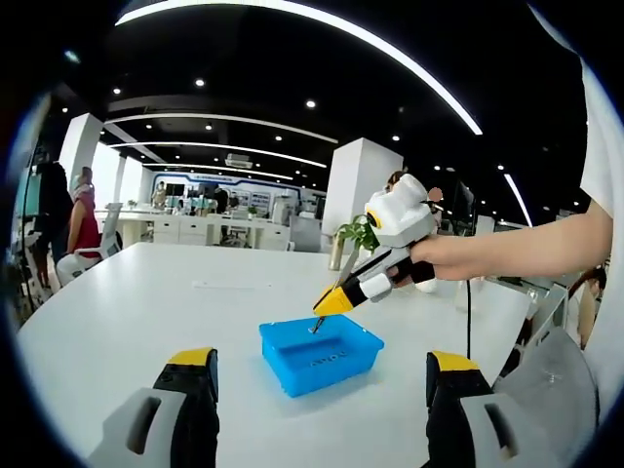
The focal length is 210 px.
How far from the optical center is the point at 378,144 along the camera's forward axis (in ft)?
9.690

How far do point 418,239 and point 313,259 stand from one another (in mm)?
908

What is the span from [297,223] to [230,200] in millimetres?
2870

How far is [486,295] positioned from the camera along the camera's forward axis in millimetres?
846

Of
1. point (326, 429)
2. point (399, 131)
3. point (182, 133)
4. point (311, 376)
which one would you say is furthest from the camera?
point (182, 133)

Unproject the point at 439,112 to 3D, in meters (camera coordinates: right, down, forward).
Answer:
(1.448, -1.796, 1.869)

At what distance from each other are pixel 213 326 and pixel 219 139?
4728 millimetres

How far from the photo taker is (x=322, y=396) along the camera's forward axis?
0.234m

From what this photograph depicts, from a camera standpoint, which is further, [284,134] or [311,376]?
[284,134]

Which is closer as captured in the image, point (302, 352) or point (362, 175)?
point (302, 352)

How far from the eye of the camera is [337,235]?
0.905 m

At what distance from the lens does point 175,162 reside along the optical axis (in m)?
4.225

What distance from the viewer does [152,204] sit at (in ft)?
11.302

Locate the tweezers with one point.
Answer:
(318, 323)

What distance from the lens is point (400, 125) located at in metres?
2.456

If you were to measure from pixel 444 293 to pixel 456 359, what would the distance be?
0.865 m

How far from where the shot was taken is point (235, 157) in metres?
4.457

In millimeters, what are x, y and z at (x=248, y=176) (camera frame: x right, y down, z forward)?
(-1997, -1975, 4792)
